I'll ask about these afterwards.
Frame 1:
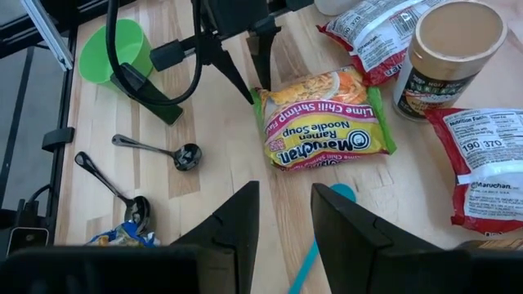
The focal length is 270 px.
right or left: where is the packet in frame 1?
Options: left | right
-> right
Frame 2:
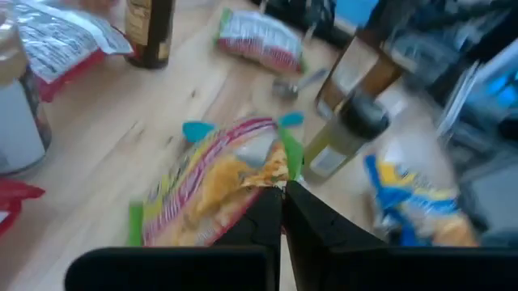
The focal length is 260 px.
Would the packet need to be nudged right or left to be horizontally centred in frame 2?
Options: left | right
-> right
